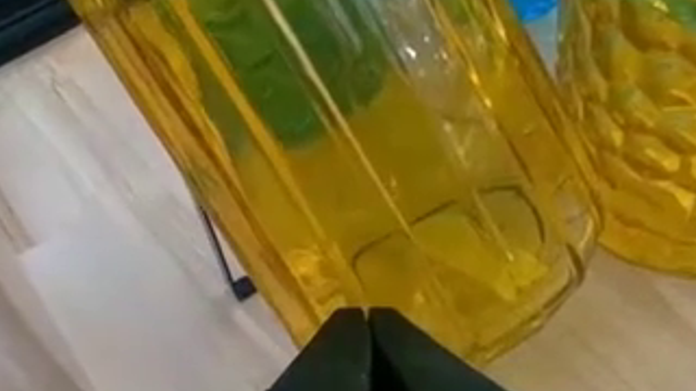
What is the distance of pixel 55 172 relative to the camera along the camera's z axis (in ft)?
1.360

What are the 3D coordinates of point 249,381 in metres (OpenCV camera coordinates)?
(-0.045, 0.084, 0.314)

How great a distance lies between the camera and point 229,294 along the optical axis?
0.346 m

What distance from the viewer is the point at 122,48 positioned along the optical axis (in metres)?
0.101

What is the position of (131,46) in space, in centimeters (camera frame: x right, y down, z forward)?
(-3.1, -2.1, 10.0)

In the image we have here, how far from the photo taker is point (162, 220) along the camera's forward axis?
1.250 feet

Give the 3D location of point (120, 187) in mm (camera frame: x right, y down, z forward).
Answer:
(-131, -4, 400)

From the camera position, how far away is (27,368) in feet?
1.073

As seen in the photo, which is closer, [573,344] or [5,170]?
[573,344]

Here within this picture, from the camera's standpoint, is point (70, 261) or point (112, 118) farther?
point (112, 118)

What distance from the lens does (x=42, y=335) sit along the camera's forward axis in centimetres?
33.9

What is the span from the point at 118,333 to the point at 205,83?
10.39 inches

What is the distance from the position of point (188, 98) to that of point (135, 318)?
0.261 meters

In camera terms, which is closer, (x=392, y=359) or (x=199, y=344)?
(x=392, y=359)

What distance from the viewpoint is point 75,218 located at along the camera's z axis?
0.388 meters

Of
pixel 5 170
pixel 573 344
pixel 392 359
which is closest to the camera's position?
pixel 392 359

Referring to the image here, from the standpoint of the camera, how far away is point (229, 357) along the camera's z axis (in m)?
0.323

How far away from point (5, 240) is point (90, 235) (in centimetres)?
5.1

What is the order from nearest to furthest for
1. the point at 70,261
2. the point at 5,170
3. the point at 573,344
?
the point at 573,344 → the point at 70,261 → the point at 5,170

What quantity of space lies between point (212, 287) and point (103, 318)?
56 millimetres

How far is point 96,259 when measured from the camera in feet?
1.206

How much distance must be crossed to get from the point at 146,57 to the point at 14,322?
295mm

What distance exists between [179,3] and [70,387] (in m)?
0.273
